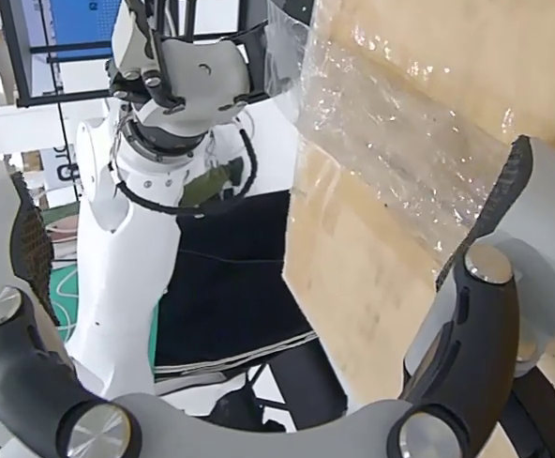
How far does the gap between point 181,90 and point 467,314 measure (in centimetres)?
23.4

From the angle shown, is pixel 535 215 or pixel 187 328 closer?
pixel 535 215

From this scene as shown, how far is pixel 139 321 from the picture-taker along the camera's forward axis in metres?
0.481

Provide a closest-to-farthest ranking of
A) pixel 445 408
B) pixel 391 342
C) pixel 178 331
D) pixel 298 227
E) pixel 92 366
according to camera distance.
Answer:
pixel 445 408
pixel 391 342
pixel 298 227
pixel 92 366
pixel 178 331

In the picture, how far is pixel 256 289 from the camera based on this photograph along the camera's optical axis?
0.957m

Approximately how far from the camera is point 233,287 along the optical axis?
0.940 metres

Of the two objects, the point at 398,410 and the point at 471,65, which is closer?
the point at 398,410

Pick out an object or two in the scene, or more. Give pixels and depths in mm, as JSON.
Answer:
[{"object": "slick tape", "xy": [390, 121], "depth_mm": 142}]

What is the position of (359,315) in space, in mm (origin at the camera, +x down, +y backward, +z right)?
(37, -203, 33)

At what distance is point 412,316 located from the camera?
170 mm

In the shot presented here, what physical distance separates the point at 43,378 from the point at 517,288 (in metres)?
0.079

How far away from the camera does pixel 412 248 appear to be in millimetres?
157

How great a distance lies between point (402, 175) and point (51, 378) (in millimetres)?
110

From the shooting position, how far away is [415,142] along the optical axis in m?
0.135

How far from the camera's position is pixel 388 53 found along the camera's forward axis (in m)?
0.134

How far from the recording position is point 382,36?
13.4cm

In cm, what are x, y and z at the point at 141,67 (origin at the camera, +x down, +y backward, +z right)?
(-8.5, -23.1, -7.6)

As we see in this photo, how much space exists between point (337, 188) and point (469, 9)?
9.8 centimetres
